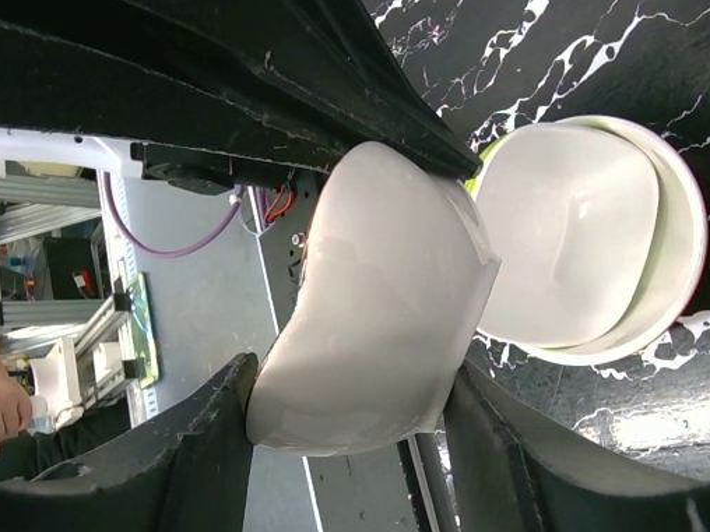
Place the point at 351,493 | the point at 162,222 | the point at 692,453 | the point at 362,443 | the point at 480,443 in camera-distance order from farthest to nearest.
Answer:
the point at 162,222 > the point at 351,493 > the point at 692,453 > the point at 362,443 > the point at 480,443

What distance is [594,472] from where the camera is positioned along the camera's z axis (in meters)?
0.068

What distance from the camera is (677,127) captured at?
277 mm

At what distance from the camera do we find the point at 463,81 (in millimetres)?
379

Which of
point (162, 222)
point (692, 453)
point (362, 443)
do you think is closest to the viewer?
point (362, 443)

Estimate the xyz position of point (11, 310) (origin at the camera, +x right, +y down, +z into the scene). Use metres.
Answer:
(-1.281, 0.166, 2.029)

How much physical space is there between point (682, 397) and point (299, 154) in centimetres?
24.6

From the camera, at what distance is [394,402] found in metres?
0.123

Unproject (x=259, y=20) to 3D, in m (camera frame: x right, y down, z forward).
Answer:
(-0.019, -0.048, 0.109)

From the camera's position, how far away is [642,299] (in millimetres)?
246

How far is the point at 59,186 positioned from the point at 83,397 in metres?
1.716

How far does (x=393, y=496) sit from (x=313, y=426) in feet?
1.090

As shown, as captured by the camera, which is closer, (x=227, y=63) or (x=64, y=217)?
(x=227, y=63)

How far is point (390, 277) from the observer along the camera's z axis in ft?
0.387

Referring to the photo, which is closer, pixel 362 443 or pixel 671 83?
pixel 362 443

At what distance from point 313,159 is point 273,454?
0.472m

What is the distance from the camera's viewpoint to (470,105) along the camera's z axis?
37.3 centimetres

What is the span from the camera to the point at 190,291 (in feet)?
2.244

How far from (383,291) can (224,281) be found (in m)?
0.526

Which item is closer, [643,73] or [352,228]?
[352,228]

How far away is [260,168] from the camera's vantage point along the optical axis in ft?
1.554

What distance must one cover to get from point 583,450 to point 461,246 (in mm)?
57

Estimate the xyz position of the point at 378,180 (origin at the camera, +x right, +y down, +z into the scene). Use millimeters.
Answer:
(5, -19, 122)
